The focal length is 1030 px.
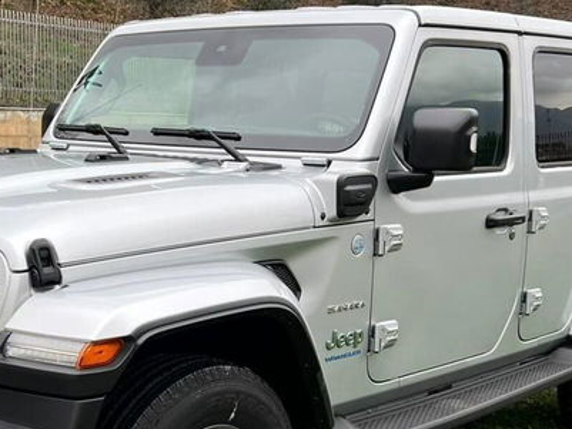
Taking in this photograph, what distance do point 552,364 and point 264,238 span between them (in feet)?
6.75

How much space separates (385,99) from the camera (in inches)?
145

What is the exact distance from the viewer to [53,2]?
26.9 metres

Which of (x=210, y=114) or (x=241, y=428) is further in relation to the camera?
(x=210, y=114)

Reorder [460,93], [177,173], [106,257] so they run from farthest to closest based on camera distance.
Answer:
[460,93] → [177,173] → [106,257]

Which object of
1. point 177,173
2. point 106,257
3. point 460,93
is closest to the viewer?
point 106,257

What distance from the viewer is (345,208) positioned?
341 cm

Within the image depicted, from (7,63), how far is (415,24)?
12347mm

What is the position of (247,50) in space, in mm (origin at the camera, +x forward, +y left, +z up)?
(4038, 154, 618)

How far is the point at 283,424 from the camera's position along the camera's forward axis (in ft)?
10.1

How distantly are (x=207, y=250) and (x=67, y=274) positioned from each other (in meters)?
0.50

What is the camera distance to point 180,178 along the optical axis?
3.30 meters

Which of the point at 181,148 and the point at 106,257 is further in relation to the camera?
the point at 181,148

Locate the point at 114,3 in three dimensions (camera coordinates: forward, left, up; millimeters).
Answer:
(28195, 4631, 5640)

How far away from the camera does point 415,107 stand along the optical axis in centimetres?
380

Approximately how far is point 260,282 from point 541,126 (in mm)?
2036

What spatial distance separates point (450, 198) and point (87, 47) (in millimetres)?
13124

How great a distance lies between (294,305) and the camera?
306 centimetres

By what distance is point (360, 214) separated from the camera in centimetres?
347

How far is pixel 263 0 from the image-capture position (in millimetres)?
28414

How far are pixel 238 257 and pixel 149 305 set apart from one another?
527mm

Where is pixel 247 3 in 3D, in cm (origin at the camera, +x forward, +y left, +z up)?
(3052, 117, 598)

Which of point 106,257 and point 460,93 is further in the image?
point 460,93
